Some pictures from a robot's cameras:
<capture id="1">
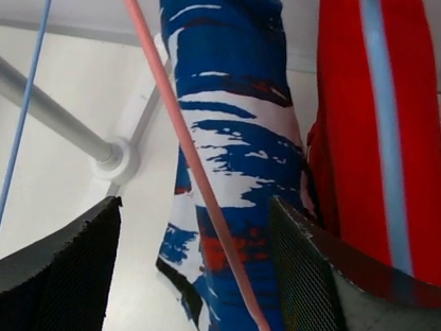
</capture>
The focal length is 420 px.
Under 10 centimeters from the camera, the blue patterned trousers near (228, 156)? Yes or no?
No
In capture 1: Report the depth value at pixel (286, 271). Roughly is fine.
Approx. 12 centimeters
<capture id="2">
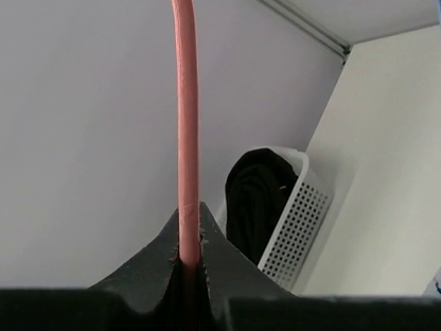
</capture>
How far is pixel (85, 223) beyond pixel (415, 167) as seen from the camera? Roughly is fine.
Approx. 20 centimeters
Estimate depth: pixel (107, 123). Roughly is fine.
Approx. 85 centimeters
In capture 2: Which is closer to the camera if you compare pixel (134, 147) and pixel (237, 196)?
Pixel (237, 196)
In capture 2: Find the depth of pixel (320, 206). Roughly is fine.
Approx. 78 centimeters
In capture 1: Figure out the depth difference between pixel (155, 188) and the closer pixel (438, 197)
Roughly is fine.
Approx. 31 centimeters
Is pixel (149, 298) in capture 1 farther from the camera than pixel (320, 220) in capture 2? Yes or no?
No
